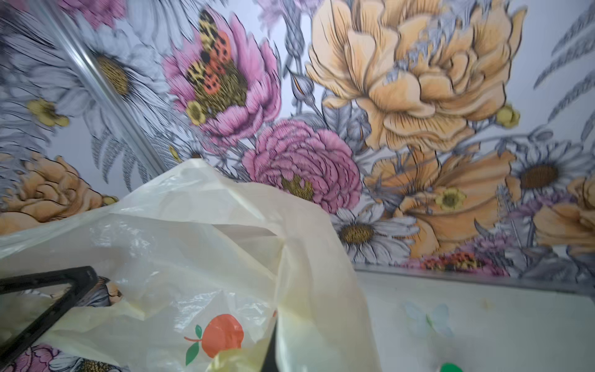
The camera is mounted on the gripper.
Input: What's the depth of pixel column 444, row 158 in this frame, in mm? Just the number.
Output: 444
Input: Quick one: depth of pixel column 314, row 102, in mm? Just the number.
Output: 458
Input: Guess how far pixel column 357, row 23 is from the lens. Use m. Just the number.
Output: 0.360
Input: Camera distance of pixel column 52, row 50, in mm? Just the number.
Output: 512
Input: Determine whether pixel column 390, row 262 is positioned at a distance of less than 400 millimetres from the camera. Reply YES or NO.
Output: NO.
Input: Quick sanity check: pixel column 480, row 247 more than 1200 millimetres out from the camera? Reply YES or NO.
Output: NO.
